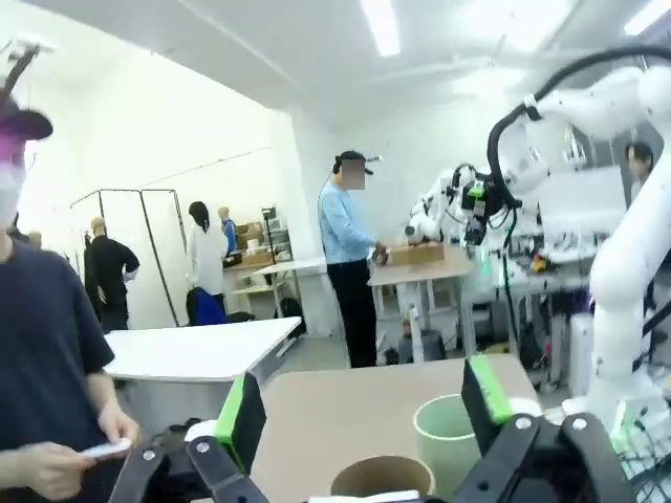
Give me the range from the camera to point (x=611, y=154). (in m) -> 3.70 m
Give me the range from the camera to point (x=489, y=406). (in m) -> 0.10 m
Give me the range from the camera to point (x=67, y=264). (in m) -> 0.61 m
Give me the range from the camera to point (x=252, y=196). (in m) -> 5.36 m
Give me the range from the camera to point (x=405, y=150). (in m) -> 5.03 m
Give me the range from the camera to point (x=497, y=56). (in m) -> 3.81 m
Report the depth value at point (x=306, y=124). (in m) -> 4.54 m
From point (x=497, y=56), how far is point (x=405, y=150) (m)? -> 1.82 m
